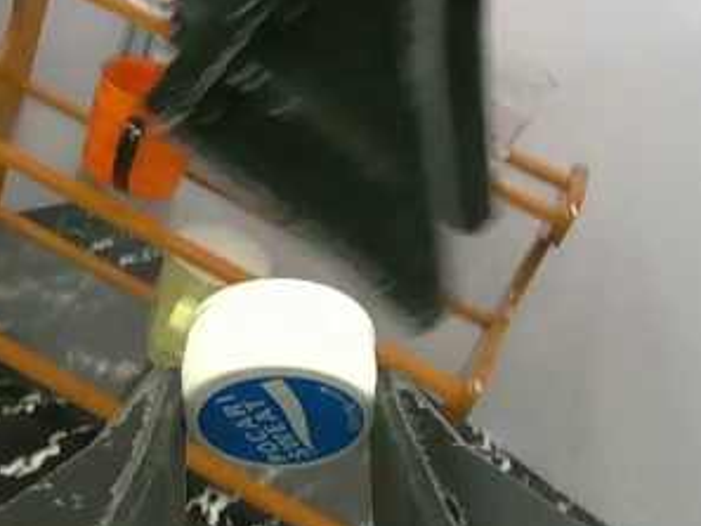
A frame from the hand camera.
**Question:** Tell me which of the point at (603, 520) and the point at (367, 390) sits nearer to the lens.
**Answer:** Should be the point at (367, 390).

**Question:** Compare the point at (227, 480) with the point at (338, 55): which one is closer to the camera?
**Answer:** Going with the point at (338, 55).

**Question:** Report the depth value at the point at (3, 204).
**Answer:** It's about 90.2cm away.

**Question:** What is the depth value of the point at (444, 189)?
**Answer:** About 24.0cm from the camera.

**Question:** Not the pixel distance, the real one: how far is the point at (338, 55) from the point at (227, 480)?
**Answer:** I get 52.9cm.

